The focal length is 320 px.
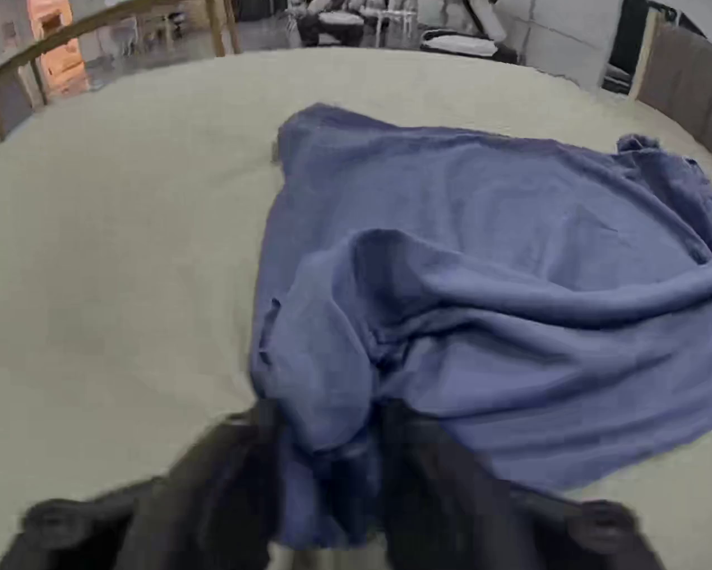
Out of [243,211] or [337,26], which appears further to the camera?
[337,26]

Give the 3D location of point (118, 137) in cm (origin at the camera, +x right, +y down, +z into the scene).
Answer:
(-30.5, -18.8, 30.2)

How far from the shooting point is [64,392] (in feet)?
0.36

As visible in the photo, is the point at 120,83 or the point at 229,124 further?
the point at 120,83

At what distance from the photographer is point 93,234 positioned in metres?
0.18

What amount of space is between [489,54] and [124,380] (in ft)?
8.16

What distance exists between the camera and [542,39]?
201.9 centimetres

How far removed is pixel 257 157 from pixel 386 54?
22.21 inches

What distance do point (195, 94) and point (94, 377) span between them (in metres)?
0.45

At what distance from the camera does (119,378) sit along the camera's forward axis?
12.0cm

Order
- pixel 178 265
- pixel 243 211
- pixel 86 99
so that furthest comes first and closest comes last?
pixel 86 99, pixel 243 211, pixel 178 265

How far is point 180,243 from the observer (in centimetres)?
17.8

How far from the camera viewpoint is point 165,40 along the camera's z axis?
13.221ft

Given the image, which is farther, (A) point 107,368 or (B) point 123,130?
(B) point 123,130

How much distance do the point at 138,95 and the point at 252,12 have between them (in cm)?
770.1

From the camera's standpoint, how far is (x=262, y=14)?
17.258 feet

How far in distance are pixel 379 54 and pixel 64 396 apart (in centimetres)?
77.2

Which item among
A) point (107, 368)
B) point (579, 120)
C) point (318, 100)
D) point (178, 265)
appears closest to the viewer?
point (107, 368)

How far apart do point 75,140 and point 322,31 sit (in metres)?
3.25

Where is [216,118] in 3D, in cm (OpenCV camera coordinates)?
(-16.2, -19.5, 31.4)

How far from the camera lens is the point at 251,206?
202 mm

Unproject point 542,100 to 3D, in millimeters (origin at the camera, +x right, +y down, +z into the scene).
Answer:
(342, -321, 444)

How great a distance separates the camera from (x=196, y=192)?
21.3cm
